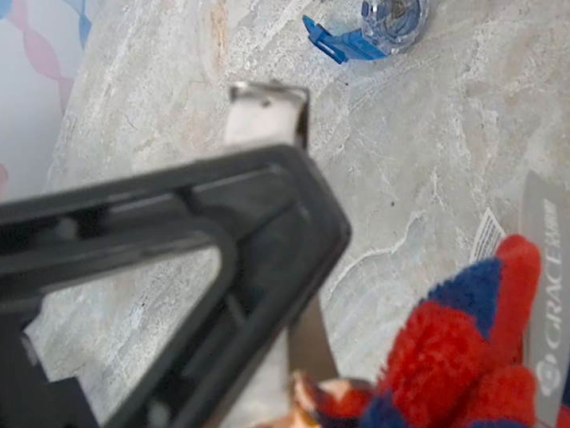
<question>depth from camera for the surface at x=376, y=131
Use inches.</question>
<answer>It's about 12 inches away.</answer>
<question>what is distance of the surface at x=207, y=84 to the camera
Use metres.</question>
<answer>It's roughly 0.42 metres from the lens.</answer>
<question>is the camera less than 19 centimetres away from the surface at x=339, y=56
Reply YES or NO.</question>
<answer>NO</answer>
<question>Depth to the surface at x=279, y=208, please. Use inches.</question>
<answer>Estimated at 3 inches.</answer>
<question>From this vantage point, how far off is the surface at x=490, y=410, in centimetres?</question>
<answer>It's 8 centimetres away.</answer>
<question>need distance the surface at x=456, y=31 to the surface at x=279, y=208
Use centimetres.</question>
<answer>approx 23 centimetres</answer>
